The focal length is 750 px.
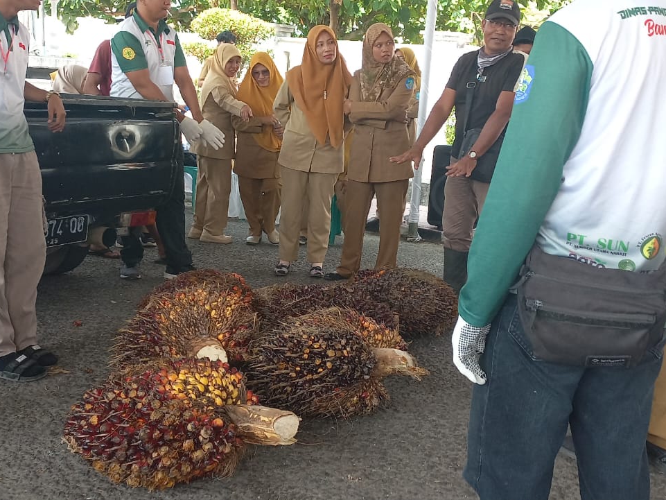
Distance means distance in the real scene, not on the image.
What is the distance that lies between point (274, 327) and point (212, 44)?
14.6 meters

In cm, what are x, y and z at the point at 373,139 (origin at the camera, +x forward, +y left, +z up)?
(573, -31, 85)

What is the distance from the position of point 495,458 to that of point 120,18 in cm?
1973

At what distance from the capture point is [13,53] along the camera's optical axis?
342 centimetres

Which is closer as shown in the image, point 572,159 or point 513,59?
point 572,159

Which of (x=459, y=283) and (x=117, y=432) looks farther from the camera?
(x=459, y=283)

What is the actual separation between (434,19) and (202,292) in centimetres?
473

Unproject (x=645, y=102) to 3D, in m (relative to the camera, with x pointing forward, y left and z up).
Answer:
(1.55, -0.64, 0.30)

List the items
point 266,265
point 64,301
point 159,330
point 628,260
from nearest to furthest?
point 628,260 < point 159,330 < point 64,301 < point 266,265

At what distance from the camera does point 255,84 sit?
7238 millimetres

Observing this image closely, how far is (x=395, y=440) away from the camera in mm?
3171

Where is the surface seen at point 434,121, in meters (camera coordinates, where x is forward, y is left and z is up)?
(5.43, -0.73, 0.93)

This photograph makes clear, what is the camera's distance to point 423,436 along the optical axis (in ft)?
10.6

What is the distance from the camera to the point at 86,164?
4.34 metres

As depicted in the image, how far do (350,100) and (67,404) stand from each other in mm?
3372

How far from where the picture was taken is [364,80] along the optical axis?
5.76m

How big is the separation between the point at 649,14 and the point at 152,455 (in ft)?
6.32

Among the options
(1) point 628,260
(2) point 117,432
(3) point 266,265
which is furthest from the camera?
(3) point 266,265

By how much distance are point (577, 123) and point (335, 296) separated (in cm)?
268

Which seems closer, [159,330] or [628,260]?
[628,260]

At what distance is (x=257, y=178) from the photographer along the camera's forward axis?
7.14 meters

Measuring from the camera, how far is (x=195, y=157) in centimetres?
793

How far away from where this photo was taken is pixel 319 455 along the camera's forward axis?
2.99 meters
